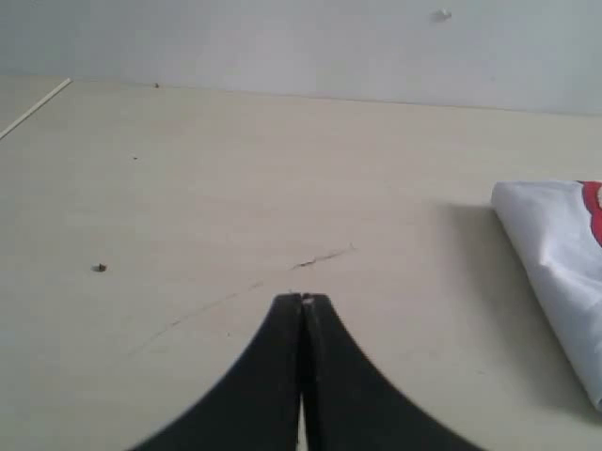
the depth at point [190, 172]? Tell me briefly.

Its depth is about 494 mm.

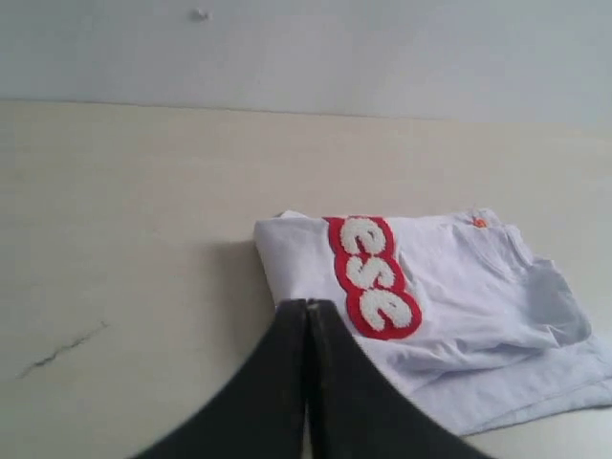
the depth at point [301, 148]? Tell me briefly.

Its depth is about 629 mm.

